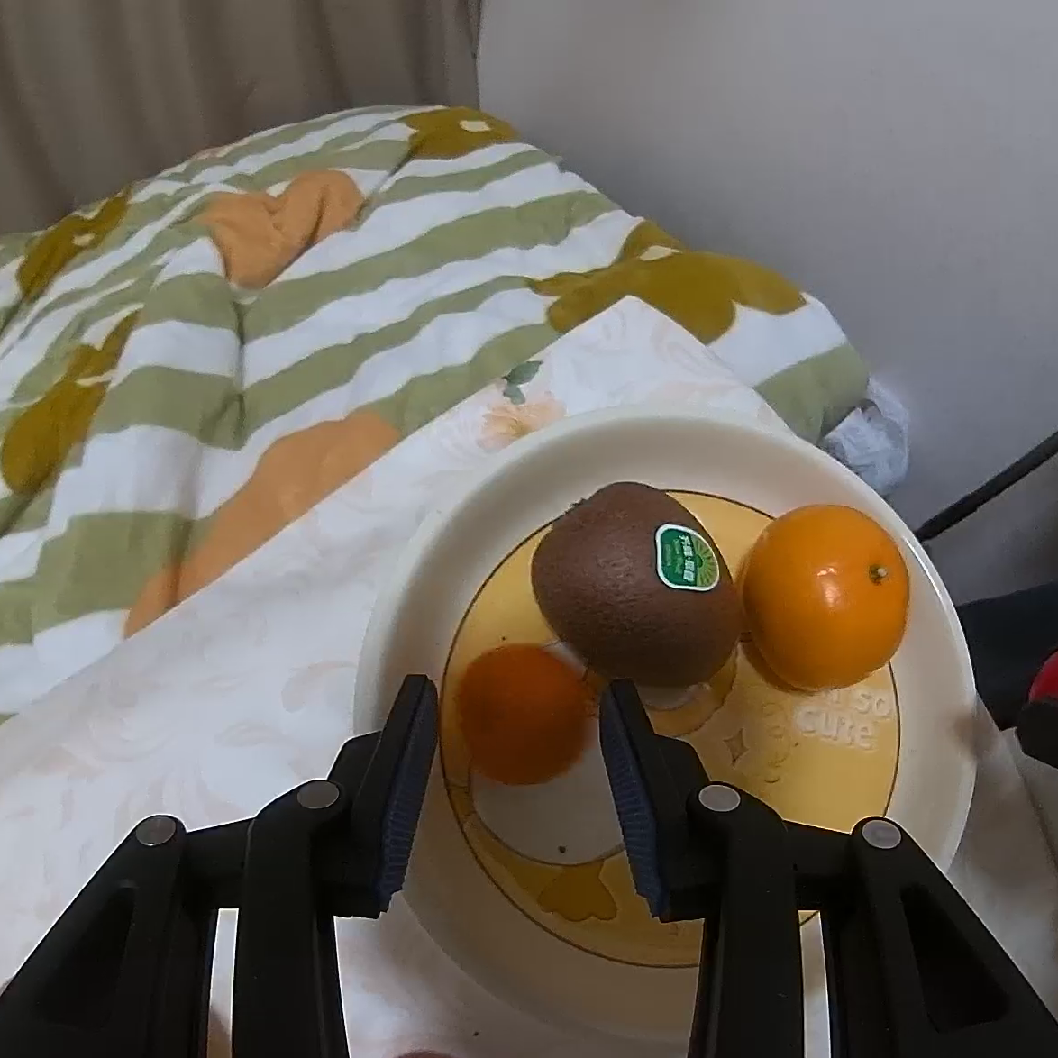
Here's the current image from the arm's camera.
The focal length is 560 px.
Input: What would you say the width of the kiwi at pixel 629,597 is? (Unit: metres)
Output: ~0.050 metres.
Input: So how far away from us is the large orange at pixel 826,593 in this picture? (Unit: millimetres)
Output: ~137 millimetres.
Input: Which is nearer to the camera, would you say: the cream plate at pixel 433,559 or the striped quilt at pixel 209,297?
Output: The cream plate.
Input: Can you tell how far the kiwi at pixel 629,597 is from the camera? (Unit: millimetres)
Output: ~140 millimetres.
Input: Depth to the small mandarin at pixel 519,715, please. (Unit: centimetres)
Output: ~13.8 centimetres.
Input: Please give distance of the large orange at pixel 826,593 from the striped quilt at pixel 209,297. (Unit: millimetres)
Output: ~575 millimetres.
